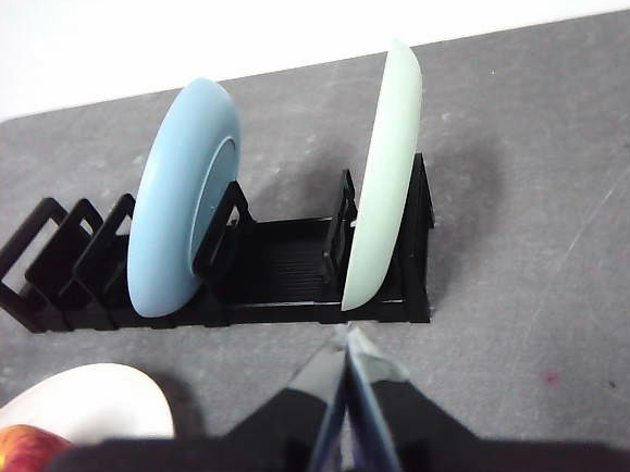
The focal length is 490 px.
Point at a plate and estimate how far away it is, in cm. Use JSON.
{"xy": [190, 169], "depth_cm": 33.3}
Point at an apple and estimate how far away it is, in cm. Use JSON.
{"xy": [24, 448], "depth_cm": 31.2}
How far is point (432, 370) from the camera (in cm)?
35.8
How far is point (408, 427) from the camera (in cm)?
8.2
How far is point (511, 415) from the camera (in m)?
0.322
